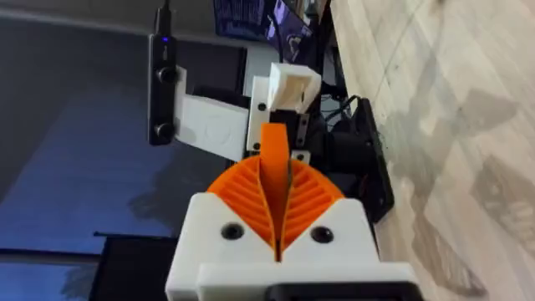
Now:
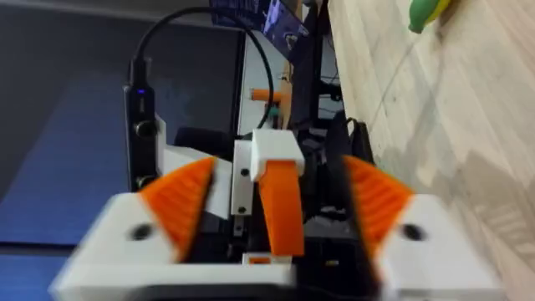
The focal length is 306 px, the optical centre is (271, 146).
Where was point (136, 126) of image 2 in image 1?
[158, 73]
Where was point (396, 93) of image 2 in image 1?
[398, 61]
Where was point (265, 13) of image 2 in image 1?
[270, 17]
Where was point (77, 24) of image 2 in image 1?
[84, 38]
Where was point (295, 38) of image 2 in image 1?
[298, 39]
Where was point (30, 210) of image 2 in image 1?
[27, 217]
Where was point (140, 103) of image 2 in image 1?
[164, 50]
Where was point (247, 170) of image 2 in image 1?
[264, 105]
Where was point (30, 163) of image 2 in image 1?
[30, 170]
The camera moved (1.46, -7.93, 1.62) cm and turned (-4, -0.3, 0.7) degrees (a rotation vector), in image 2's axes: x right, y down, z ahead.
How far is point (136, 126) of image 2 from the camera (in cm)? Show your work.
In image 1: (158, 73)
Lens distortion: small
Corrected for the turn = (158, 73) rotated by (4, 0.3, -0.7) degrees = (157, 52)
Disparity in y = 52 − 126 = -74 px
Pixels from centre = 52 − 146 = -94 px
Depth = (focal length × move down − pixels from centre × move ahead) / disparity = (306 × (-7.93) − (-94) × 1.62) / (-74) = (-2426.58 − (-152.28)) / (-74) = -2274.3 / (-74) = 30.7 cm
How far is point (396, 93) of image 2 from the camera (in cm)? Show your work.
In image 1: (398, 61)
Lens distortion: small
Corrected for the turn = (398, 61) rotated by (4, 0.3, -0.7) degrees = (402, 36)
Disparity in y = 36 − 93 = -57 px
Pixels from centre = 36 − 146 = -110 px
Depth = (focal length × move down − pixels from centre × move ahead) / disparity = (306 × (-7.93) − (-110) × 1.62) / (-57) = (-2426.58 − (-178.2)) / (-57) = -2248.38 / (-57) = 39.4 cm
